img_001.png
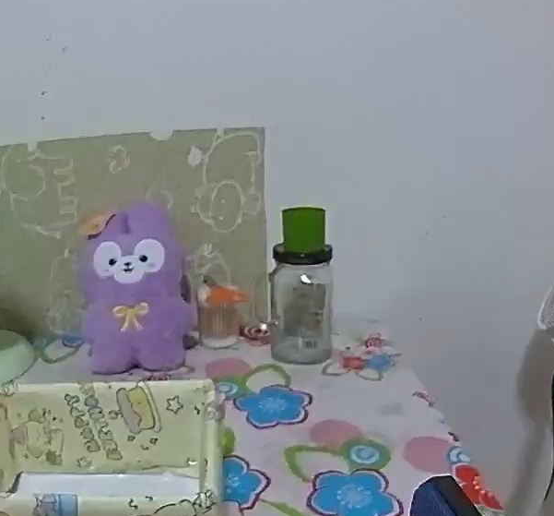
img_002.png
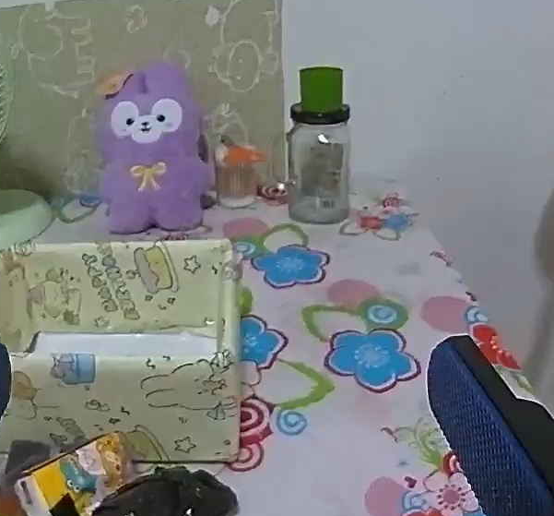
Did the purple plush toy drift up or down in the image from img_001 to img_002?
up
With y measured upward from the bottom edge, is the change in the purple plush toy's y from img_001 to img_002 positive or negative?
positive
